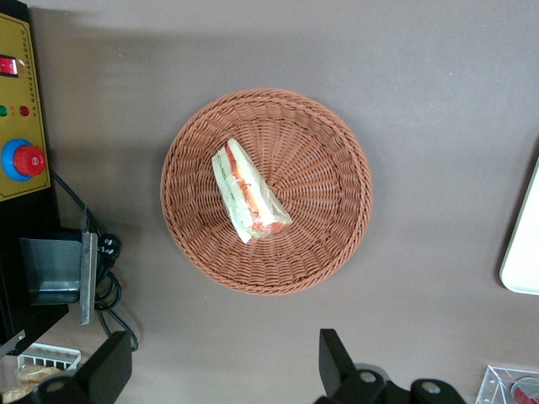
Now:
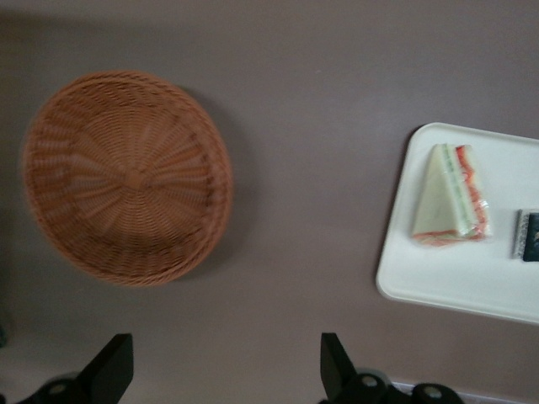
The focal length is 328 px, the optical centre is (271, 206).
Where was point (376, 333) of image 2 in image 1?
[496, 325]
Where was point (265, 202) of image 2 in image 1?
[391, 207]
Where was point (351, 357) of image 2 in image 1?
[470, 347]
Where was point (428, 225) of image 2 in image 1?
out of view
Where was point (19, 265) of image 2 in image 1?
[148, 277]
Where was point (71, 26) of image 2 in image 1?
[195, 43]
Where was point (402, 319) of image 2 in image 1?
[523, 311]
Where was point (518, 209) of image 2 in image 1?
out of view
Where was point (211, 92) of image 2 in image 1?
[340, 101]
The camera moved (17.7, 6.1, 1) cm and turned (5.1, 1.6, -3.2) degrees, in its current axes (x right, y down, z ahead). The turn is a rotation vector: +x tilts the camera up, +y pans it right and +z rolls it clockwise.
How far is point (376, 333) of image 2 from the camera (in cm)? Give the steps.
Match in image 1: (496, 325)
Lens distortion: small
Without the rotation = (496, 325) rotated by (-5.1, -1.6, 3.2) degrees = (483, 369)
Shift in x = 483 − 376 = 107 px
Pixels from centre = 483 − 271 = 212 px
Depth = (focal length × move right − pixels from centre × move ahead) / shift = (328 × 17.7 − 212 × 1) / 107 = (5805.6 − 212) / 107 = 5593.6 / 107 = 52.3 cm
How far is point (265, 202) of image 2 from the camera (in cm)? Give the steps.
Match in image 1: (391, 207)
Lens distortion: small
Without the rotation = (391, 207) rotated by (-5.1, -1.6, 3.2) degrees = (380, 243)
Shift in x = 380 − 265 = 115 px
Pixels from centre = 380 − 271 = 109 px
Depth = (focal length × move right − pixels from centre × move ahead) / shift = (328 × 17.7 − 109 × 1) / 115 = (5805.6 − 109) / 115 = 5696.6 / 115 = 49.5 cm
